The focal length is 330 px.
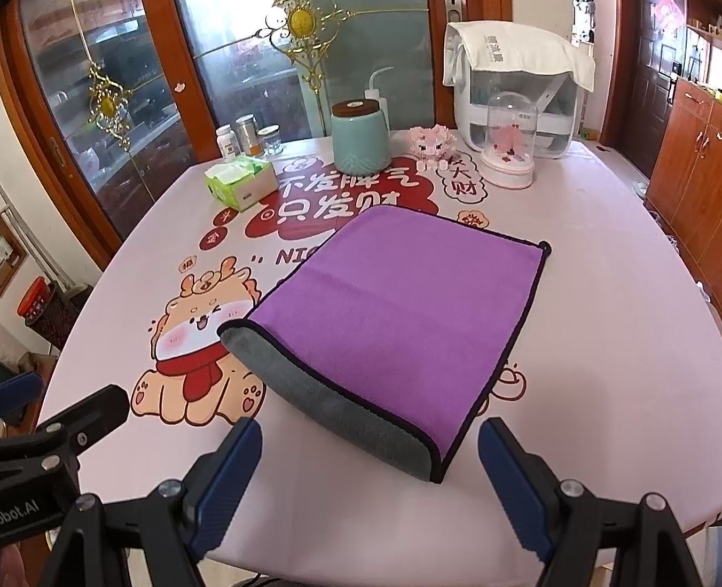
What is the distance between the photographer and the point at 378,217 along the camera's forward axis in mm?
495

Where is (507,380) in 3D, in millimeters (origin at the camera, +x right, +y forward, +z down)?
(150, 301, 85)

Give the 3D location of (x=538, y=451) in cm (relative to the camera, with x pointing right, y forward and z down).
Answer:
(16.6, 24.7, 14.3)

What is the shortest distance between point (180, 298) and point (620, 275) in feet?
2.181

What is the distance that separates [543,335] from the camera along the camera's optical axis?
0.328m

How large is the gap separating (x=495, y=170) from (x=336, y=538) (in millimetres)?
583

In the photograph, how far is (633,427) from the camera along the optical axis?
235 millimetres

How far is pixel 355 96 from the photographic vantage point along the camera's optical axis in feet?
2.457

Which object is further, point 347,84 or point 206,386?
point 347,84

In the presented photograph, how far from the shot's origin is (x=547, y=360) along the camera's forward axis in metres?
0.307

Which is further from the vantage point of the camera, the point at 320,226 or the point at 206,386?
the point at 320,226

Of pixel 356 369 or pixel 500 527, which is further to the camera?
pixel 356 369

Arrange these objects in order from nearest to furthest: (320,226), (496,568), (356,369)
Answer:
(496,568)
(356,369)
(320,226)

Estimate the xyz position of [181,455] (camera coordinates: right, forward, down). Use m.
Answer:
(-0.201, 0.289, 0.172)

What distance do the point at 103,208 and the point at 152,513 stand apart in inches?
56.75

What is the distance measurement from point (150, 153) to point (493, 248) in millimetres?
1897

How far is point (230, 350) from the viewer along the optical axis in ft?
1.168

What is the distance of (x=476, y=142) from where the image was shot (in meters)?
0.617

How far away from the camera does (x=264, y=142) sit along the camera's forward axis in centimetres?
74.7

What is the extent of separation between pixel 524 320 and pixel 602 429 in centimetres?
15.4

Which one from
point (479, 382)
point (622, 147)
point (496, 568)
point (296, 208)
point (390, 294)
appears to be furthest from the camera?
point (622, 147)

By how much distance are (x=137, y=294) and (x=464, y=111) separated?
2.346ft

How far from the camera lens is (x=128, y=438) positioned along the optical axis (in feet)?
1.006
